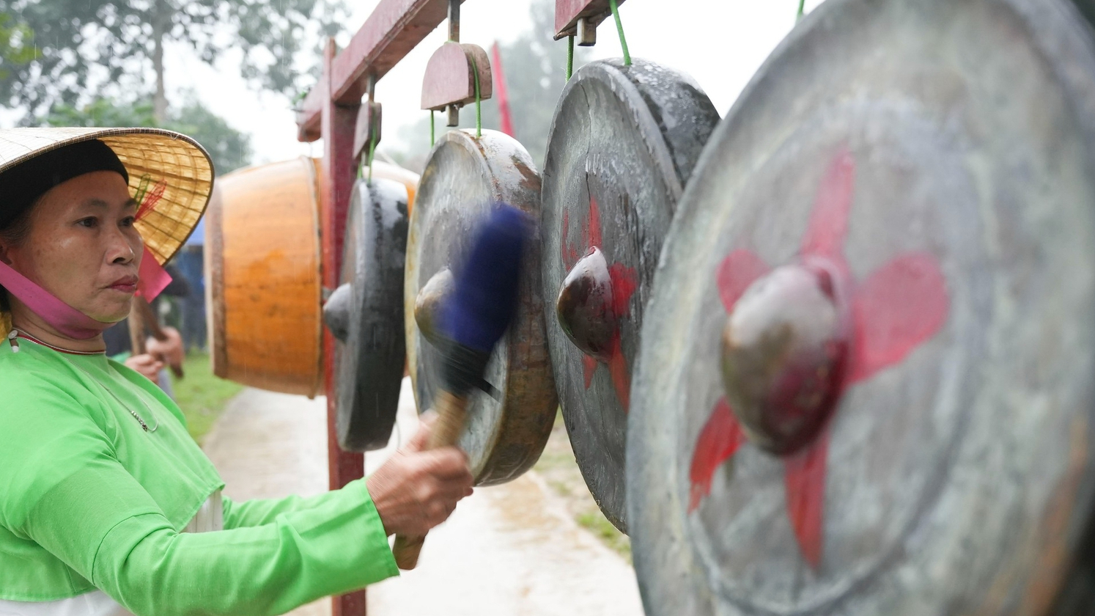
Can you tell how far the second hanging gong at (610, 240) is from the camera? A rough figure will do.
1267 millimeters
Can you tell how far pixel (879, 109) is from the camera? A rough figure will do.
838 millimeters
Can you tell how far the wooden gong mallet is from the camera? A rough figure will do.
1231 millimeters
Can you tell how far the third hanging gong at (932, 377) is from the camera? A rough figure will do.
780 millimeters
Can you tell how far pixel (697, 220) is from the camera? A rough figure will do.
995 millimeters
